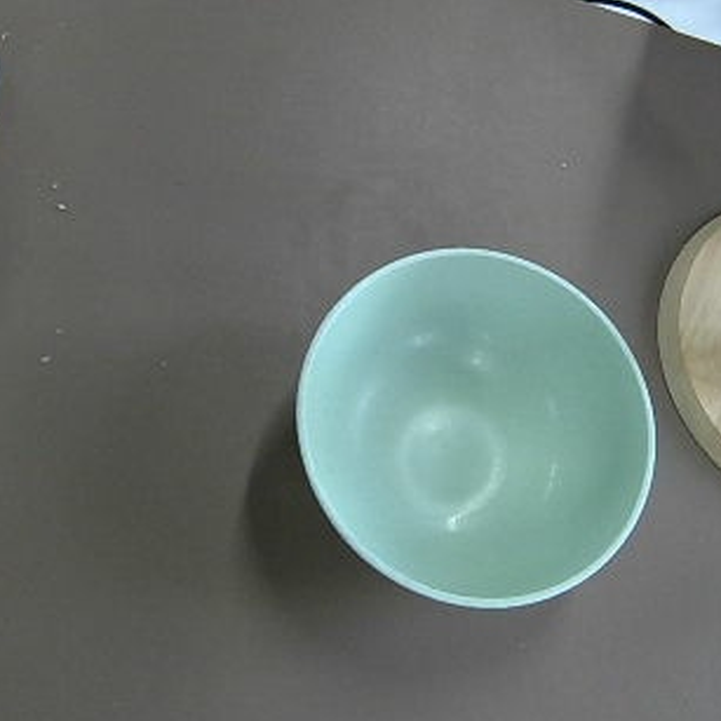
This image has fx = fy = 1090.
<question>Quick one: the green bowl at pixel 475,416 wider than 10 inches?</question>
<answer>No</answer>
<question>Right or left? Which way must the green bowl at pixel 475,416 be moved for it to appear horizontally centred in the photo?</question>
<answer>left</answer>
